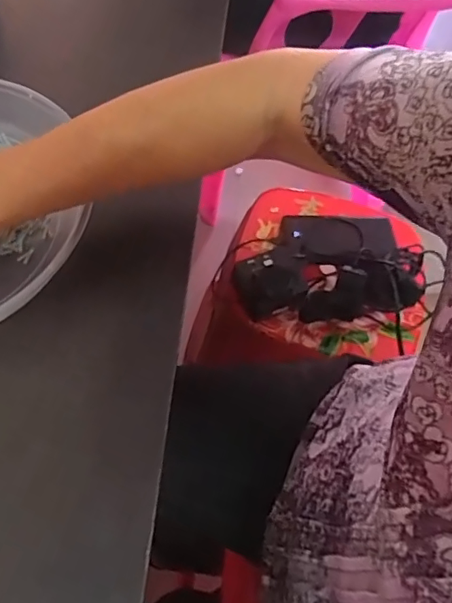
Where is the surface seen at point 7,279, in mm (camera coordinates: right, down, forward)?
(-154, -18, 362)

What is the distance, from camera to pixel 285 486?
0.468 m

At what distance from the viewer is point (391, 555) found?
0.296 metres

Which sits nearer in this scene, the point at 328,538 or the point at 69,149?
the point at 69,149

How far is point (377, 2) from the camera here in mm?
787

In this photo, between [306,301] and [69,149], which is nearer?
[69,149]

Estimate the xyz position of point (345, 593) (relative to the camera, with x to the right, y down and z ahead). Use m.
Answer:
(0.062, 0.154, 0.337)

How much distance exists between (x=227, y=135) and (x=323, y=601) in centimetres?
28.5

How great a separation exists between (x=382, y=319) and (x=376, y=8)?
47.5cm

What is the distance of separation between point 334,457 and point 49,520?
19.7 cm

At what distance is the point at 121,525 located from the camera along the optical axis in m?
0.309

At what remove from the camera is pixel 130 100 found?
0.311 metres

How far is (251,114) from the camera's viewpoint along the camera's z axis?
312mm

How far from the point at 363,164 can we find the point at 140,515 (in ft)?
0.736

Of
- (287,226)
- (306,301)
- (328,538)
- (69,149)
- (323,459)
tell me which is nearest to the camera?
(69,149)

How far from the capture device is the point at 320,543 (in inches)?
14.70

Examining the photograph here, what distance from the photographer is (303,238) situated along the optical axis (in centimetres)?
74.7

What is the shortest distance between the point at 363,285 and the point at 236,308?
0.539 ft

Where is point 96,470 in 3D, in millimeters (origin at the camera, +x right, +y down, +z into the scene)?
(-76, 92, 319)

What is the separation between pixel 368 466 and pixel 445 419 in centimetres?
11.3

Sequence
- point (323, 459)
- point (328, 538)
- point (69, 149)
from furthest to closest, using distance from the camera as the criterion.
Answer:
point (323, 459), point (328, 538), point (69, 149)

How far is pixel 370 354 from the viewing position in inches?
28.78

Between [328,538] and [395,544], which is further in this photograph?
[328,538]
